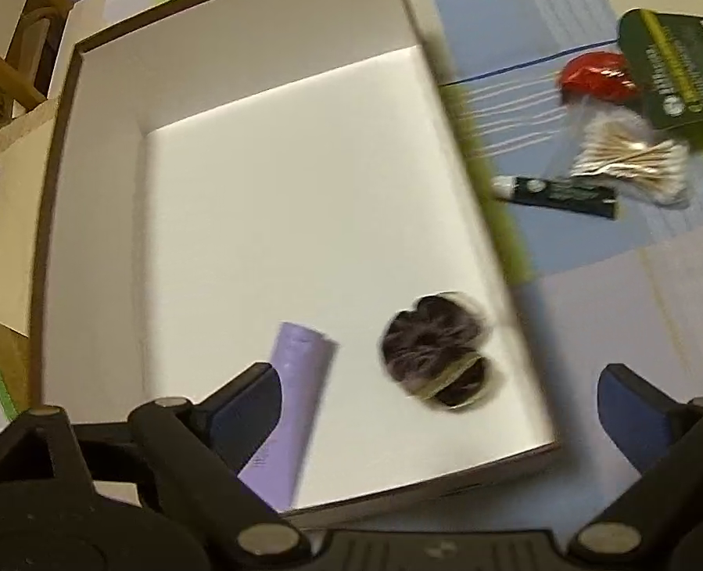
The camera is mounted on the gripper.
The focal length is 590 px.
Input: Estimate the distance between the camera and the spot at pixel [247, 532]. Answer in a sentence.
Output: The spot at pixel [247, 532] lies at roughly 6.7 cm from the camera.
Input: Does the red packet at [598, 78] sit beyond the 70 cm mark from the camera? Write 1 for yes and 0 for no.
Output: 0
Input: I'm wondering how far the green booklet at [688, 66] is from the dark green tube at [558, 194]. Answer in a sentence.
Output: The estimated distance from the green booklet at [688, 66] to the dark green tube at [558, 194] is 12.7 cm.
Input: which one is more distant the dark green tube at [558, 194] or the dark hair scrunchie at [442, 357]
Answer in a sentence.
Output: Between the dark green tube at [558, 194] and the dark hair scrunchie at [442, 357], the greater distance from the camera belongs to the dark green tube.
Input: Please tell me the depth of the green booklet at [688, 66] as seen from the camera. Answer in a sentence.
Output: The distance from the camera to the green booklet at [688, 66] is 31.7 cm.
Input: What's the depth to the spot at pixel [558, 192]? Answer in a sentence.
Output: From where the picture was taken, the spot at pixel [558, 192] is about 35.0 cm away.
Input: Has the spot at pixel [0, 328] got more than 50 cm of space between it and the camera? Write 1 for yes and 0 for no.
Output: 1
